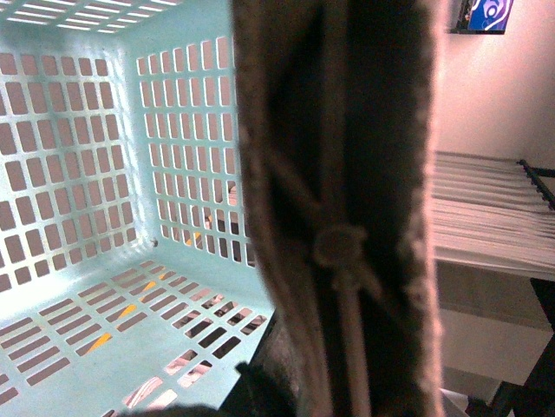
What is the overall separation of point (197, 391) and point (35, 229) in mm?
178

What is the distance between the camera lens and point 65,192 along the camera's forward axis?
0.921ft

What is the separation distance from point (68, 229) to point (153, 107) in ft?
0.42

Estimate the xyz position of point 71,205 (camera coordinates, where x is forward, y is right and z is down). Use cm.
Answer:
(28.8, -17.2, -0.7)

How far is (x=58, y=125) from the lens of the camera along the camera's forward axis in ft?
0.87

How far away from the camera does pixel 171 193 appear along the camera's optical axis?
0.33m

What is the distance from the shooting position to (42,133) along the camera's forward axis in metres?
0.26

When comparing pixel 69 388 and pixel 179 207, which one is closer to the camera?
pixel 69 388

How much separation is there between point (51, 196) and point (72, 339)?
0.364 feet

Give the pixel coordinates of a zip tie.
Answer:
[340, 248]

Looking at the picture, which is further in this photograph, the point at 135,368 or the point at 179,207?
the point at 179,207

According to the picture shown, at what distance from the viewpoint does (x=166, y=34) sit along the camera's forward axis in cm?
25.8

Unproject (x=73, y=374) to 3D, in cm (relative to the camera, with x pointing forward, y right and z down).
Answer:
(22.9, -13.6, 10.8)

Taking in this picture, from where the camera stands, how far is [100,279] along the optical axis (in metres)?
0.31

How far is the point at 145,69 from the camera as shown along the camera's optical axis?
28.8 cm

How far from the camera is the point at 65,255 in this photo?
0.966ft

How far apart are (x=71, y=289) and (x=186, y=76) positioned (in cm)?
20.6
